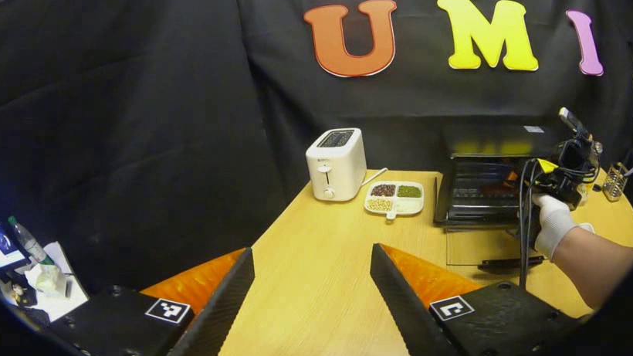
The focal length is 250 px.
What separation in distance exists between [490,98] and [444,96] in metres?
0.156

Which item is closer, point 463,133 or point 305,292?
point 305,292

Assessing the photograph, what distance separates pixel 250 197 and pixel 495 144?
769mm

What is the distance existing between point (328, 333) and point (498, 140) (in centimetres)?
50.9

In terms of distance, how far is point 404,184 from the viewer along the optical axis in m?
0.627

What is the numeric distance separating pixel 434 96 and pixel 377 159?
29.9 cm

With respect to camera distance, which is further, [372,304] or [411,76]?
[411,76]

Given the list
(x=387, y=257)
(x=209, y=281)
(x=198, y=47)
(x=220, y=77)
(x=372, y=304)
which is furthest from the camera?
(x=220, y=77)

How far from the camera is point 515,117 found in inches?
22.18

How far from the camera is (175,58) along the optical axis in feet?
1.700

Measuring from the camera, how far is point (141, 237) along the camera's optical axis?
56.9 centimetres

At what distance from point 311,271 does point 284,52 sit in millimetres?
703

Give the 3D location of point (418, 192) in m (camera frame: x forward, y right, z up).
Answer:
(0.583, 0.256, -0.047)

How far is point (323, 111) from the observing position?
77.9cm

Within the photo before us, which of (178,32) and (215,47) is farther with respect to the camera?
(215,47)

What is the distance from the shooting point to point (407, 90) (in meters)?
0.660

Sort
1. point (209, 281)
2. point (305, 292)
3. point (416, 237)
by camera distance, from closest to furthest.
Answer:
point (209, 281)
point (305, 292)
point (416, 237)

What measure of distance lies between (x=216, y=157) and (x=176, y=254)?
0.389 metres

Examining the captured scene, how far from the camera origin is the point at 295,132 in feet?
2.872

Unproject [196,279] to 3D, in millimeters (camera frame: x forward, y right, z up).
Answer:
(104, -59, -60)

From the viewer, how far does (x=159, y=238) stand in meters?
0.618

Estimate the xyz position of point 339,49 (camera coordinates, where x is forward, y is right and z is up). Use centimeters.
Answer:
(66.1, 7.2, 44.4)

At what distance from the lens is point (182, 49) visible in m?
0.522
